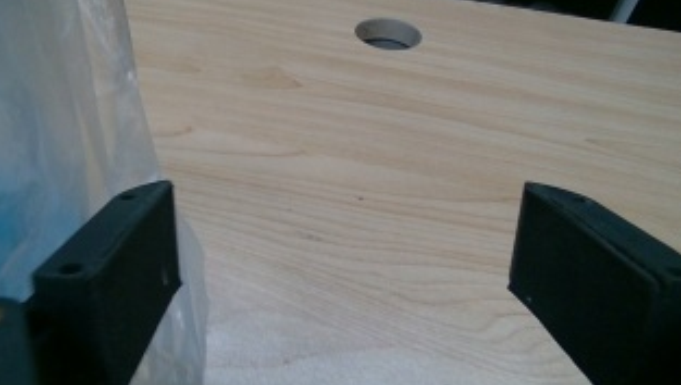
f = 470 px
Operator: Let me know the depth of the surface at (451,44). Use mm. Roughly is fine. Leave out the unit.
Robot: 349
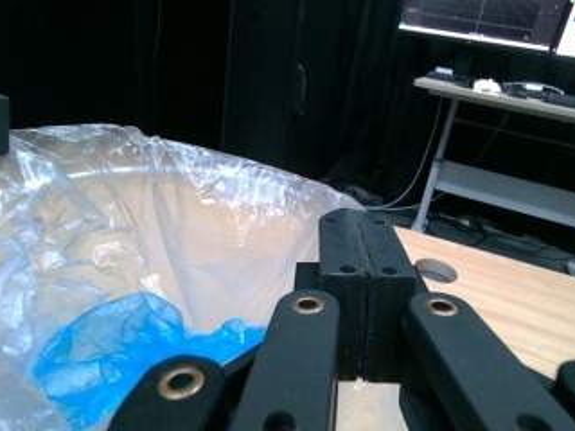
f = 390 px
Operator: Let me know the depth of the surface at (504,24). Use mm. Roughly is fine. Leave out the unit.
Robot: 1483
